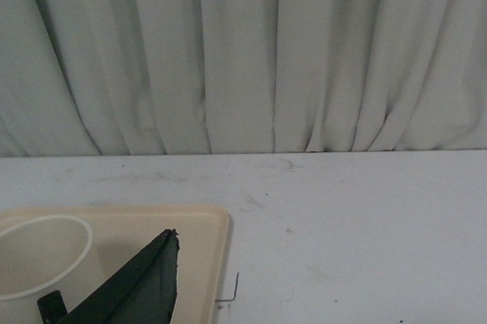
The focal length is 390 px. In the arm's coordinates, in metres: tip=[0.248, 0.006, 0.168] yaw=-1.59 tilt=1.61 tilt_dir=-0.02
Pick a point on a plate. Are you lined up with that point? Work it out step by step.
Plate: at (206, 297)
Where the gripper would land if lowered vertically: below the image
Error right in the image ≈ -0.097 m
Error up in the image ≈ 0.194 m
Image right, in the arm's axes = (cos(yaw), sin(yaw)) = (cos(-1.59), sin(-1.59)) = (-0.019, -1.000)
Image up, in the arm's axes = (-sin(yaw), cos(yaw)) = (1.000, -0.019)
Move = error right × image right + error up × image up = -0.097 × (-0.019, -1.000) + 0.194 × (1.000, -0.019) = (0.196, 0.093) m
Target = tip + move = (0.248, 0.006) + (0.196, 0.093) = (0.444, 0.099) m
Distance to move = √(0.196² + 0.093²) = 0.217 m
Lined up (within 0.02 m)? 0.217 ≥ 0.02, so no
